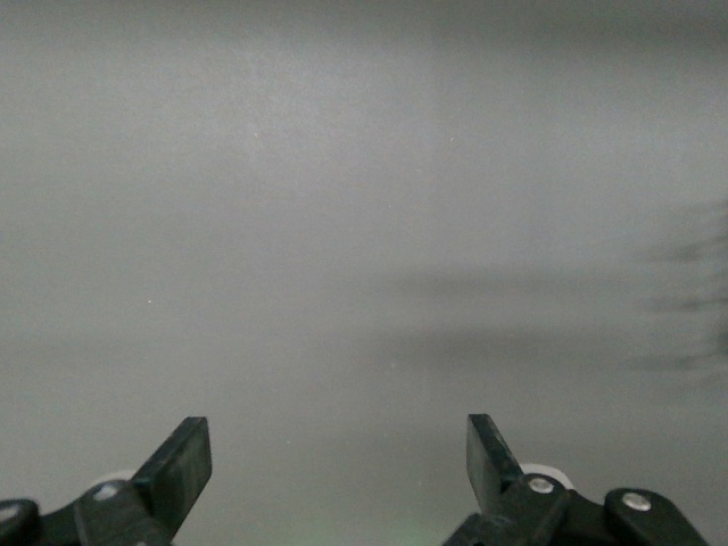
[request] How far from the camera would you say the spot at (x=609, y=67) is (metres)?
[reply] I'd estimate 0.494 metres.
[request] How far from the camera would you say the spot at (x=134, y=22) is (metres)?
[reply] I'd estimate 0.490 metres.
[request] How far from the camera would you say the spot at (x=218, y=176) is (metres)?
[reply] I'd estimate 0.526 metres.
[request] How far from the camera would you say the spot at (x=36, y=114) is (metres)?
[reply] I'd estimate 0.513 metres.
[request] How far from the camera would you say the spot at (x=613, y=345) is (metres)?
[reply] I'd estimate 0.566 metres.
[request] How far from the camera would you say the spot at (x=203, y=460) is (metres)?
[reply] I'd estimate 0.146 metres.
